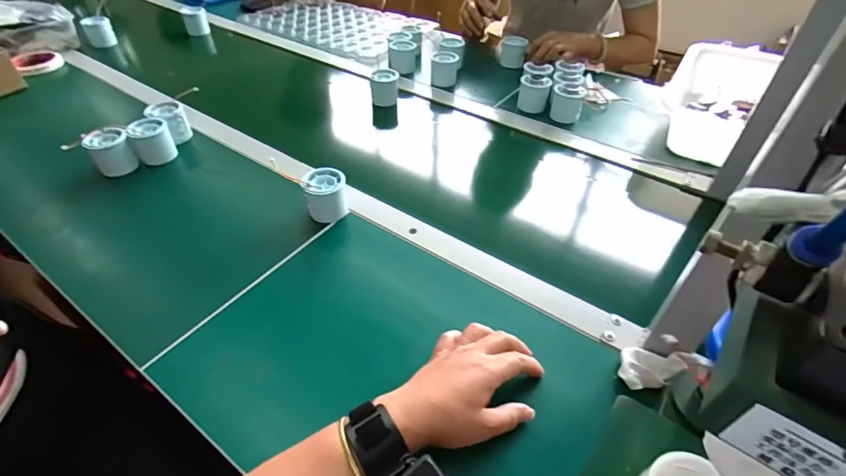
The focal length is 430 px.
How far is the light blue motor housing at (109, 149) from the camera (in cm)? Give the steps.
Opposite edges: (98, 129), (121, 176)
True size ≈ 7.7 cm
Apparent size = √((121 - 98)² + (176 - 129)²) = 52 px
Distance = focal length · true size / apparent size = 430 · 7.7 / 52 = 63.7 cm
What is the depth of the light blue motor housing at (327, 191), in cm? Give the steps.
Opposite edges: (325, 167), (325, 223)
True size ≈ 7.5 cm
Apparent size = 223 - 167 = 56 px
Distance = focal length · true size / apparent size = 430 · 7.5 / 56 = 57.6 cm
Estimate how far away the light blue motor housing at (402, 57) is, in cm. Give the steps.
Opposite edges: (402, 40), (402, 75)
True size ≈ 7.5 cm
Apparent size = 75 - 40 = 35 px
Distance = focal length · true size / apparent size = 430 · 7.5 / 35 = 92.1 cm
